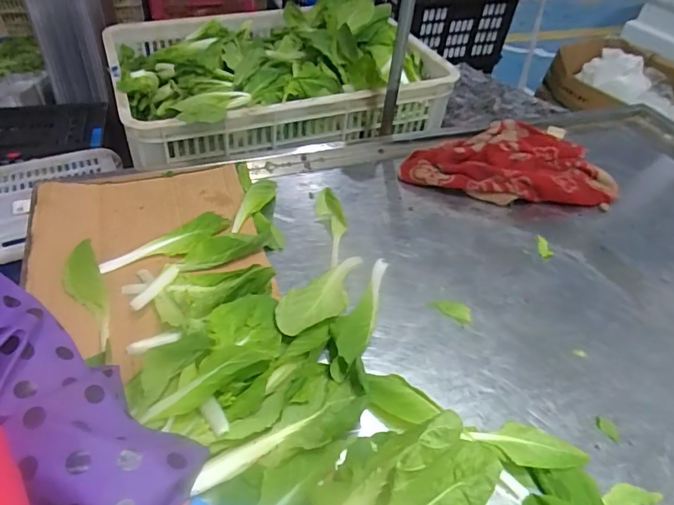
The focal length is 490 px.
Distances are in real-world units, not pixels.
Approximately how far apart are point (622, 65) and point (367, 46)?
122.1 cm

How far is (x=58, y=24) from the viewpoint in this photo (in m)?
1.232

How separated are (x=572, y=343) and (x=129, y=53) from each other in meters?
0.923

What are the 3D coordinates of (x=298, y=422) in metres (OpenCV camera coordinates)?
(-0.038, 0.165, 0.475)

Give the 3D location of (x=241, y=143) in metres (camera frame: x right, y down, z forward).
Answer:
(-0.162, -0.185, 0.824)

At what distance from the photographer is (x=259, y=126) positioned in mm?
804

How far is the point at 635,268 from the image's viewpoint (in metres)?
0.686

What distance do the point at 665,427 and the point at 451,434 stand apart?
33.6 cm

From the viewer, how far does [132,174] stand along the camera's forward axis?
0.709 meters

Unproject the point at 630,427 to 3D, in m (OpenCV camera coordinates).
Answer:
(0.294, 0.176, 0.523)

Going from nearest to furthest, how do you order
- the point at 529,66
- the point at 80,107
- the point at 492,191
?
1. the point at 492,191
2. the point at 80,107
3. the point at 529,66

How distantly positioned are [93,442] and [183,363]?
206 millimetres

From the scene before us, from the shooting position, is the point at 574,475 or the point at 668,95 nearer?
the point at 574,475

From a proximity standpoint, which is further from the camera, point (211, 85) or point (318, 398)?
point (211, 85)

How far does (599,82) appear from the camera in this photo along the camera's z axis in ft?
5.664

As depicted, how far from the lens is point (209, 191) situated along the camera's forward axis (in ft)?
2.308

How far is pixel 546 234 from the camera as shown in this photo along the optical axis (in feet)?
2.376

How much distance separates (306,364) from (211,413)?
0.111 m

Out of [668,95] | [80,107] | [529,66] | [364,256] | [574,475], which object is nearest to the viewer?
[574,475]

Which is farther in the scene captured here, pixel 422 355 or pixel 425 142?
pixel 425 142

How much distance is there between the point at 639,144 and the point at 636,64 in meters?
1.079

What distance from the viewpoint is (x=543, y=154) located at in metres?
0.814

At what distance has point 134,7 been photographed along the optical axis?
5.489 ft
